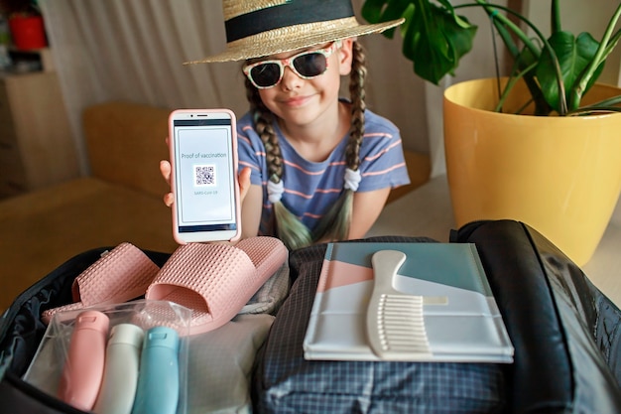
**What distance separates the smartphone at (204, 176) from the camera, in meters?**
about 1.144 m

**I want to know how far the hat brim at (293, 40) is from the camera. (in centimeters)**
about 125.0 cm

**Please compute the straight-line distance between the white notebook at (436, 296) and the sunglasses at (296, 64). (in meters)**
about 0.482 m

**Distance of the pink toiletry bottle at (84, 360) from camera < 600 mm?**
no

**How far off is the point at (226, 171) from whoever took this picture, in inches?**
about 45.1 in

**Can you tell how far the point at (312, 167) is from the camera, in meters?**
about 1.461 m

